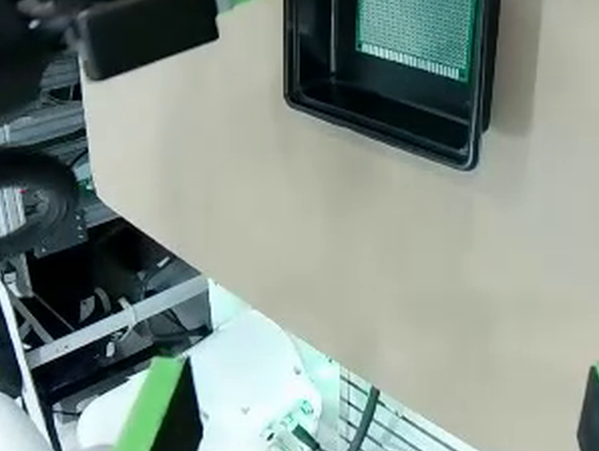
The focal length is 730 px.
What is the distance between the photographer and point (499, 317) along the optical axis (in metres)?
0.389

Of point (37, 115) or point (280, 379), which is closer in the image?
point (280, 379)

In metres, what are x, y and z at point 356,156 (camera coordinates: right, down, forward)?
(0.035, -0.042, 0.436)

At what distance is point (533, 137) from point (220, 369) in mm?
532

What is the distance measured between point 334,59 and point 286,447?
0.529m

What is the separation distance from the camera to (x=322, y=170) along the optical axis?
0.465 meters

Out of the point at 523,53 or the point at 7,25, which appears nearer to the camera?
the point at 7,25

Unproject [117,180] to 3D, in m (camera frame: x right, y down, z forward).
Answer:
(-0.186, -0.044, 0.718)

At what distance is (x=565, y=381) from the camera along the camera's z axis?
0.367 meters

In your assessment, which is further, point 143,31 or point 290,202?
point 290,202

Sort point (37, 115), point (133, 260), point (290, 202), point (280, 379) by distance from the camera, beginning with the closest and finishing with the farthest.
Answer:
1. point (290, 202)
2. point (280, 379)
3. point (37, 115)
4. point (133, 260)

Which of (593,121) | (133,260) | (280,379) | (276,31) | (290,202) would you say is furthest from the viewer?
(133,260)

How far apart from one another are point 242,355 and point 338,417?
12.8 cm

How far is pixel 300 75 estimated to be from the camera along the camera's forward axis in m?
0.412

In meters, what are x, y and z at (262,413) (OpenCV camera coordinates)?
(-0.043, 0.208, 0.779)

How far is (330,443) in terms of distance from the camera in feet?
2.647

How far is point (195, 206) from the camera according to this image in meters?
0.609

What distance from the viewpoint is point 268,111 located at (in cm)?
48.8

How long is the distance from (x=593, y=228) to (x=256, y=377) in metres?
0.527

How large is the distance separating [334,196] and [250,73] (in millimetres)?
108

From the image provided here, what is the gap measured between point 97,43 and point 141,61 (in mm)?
21

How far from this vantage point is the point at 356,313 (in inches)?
19.13

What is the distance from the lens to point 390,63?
38.8 cm
